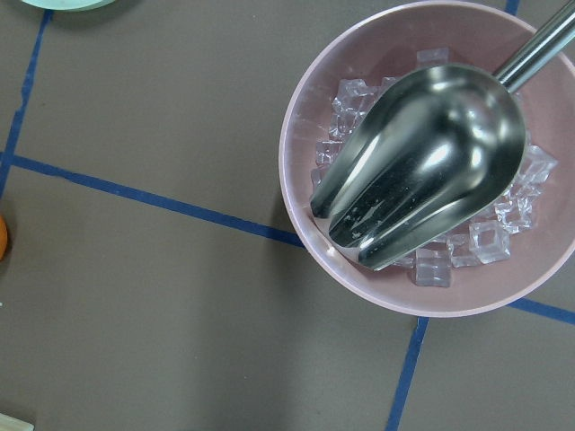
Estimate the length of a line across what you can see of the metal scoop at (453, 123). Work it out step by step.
True size: about 9.3 cm
Edges: (417, 70), (500, 193)
Size in pixels = sqrt((500 - 417)^2 + (193 - 70)^2) = 148 px
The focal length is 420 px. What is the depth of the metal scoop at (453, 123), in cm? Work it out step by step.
Depth = focal length * true size / size in pixels = 420 * 9.3 / 148 = 26.4 cm
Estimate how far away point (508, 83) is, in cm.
25.3
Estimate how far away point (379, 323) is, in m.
0.356
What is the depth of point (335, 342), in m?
0.359
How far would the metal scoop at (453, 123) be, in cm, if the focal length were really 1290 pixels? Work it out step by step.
Depth = focal length * true size / size in pixels = 1290 * 9.3 / 148 = 81.1 cm
